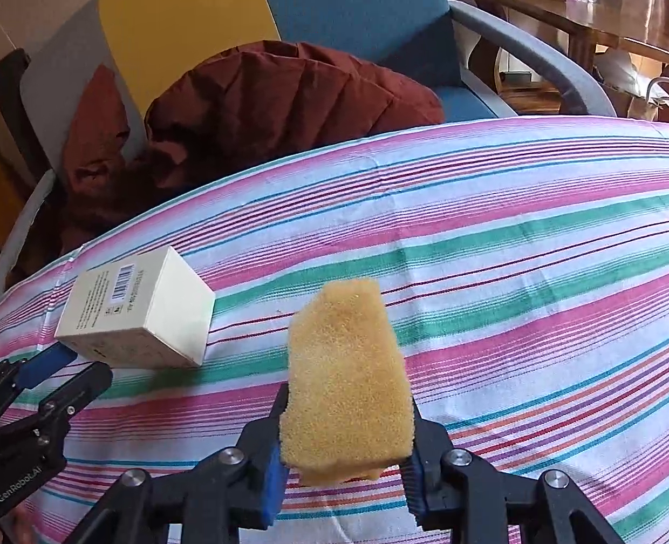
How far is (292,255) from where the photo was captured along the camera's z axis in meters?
0.21

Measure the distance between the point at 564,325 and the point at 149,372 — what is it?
0.815ft

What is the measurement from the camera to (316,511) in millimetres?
124

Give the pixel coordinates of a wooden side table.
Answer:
[588, 32]

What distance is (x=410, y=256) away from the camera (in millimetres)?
189

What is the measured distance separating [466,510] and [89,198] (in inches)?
26.88

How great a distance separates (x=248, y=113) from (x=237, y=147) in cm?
4.9

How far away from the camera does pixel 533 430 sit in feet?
0.40

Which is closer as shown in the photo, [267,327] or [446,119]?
[267,327]

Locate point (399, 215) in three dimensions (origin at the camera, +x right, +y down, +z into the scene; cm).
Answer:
(4.1, -3.6, 20.8)

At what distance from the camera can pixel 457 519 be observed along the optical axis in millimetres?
57

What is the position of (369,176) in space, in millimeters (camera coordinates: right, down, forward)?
(25, -70, 234)

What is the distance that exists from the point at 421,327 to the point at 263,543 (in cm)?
13.7

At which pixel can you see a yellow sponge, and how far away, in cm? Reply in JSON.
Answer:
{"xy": [348, 378], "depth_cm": 9.6}

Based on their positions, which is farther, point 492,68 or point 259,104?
point 492,68

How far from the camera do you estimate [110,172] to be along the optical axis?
0.48 metres

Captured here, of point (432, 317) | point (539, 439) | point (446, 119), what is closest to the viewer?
point (539, 439)

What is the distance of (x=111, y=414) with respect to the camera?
0.17 meters

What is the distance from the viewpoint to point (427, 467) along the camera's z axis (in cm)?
7.2
